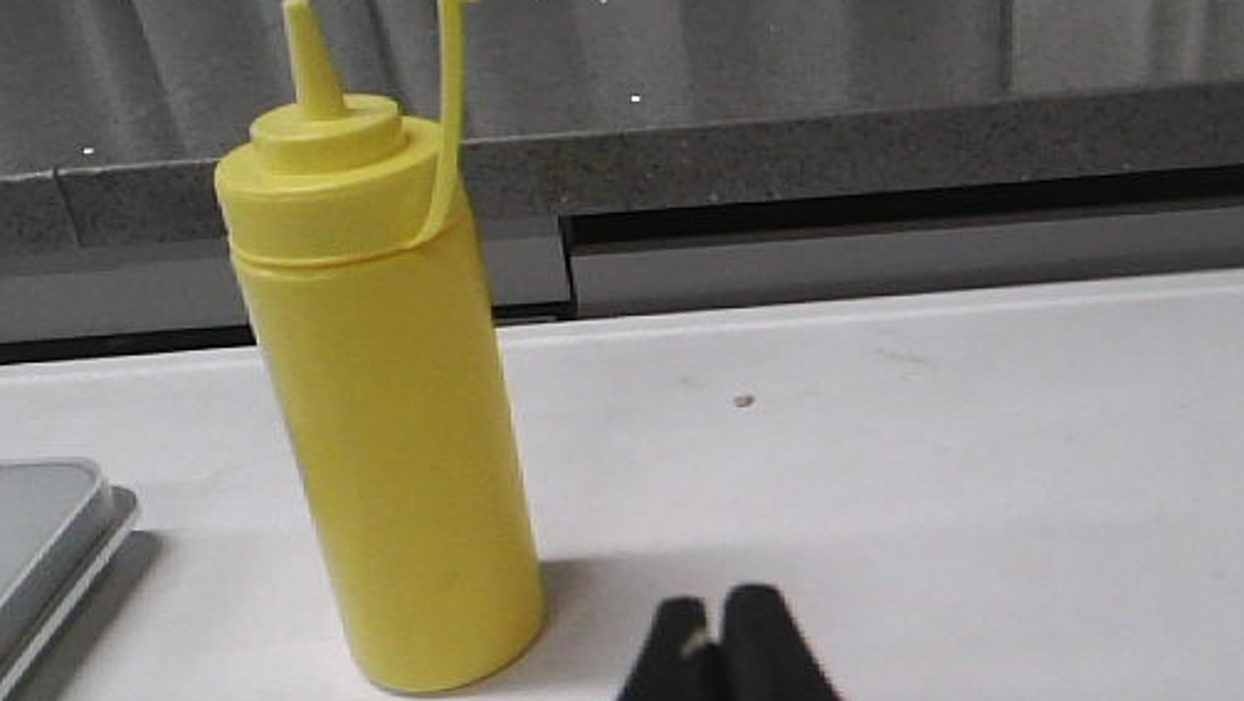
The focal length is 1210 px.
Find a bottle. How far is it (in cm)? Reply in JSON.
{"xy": [344, 206], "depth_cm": 30.0}
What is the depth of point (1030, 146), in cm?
55.3
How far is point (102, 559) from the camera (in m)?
0.42
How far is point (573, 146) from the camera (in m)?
0.55
